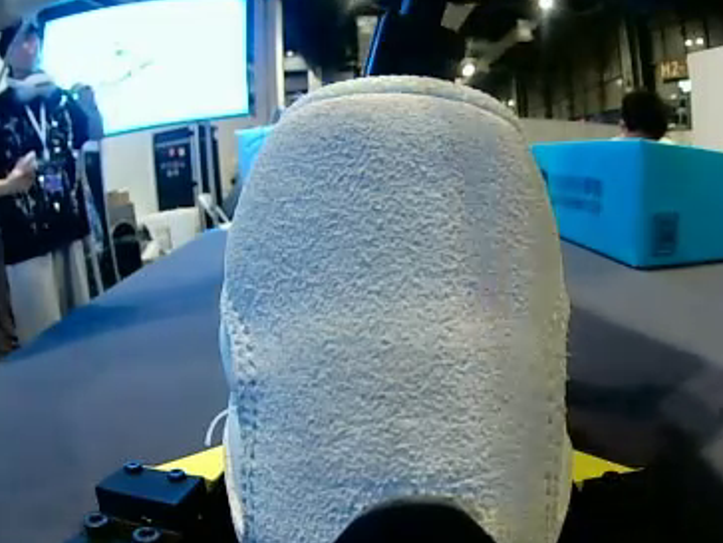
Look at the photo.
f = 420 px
Which sits closer to the camera, the spot at pixel (x=382, y=478) or the spot at pixel (x=541, y=96), in this frame? Use a full sentence.
Weighing the spot at pixel (x=382, y=478) against the spot at pixel (x=541, y=96) for camera distance, the nearer is the spot at pixel (x=382, y=478).
Which sits closer to the camera, the spot at pixel (x=690, y=82) or the spot at pixel (x=366, y=134), in this frame? Use a full sentence.
Weighing the spot at pixel (x=690, y=82) against the spot at pixel (x=366, y=134) for camera distance, the nearer is the spot at pixel (x=366, y=134).
Which sits closer to the camera, the spot at pixel (x=467, y=195) or the spot at pixel (x=706, y=446), in this frame? Use a full sentence.
Weighing the spot at pixel (x=467, y=195) against the spot at pixel (x=706, y=446) for camera distance, the nearer is the spot at pixel (x=467, y=195).
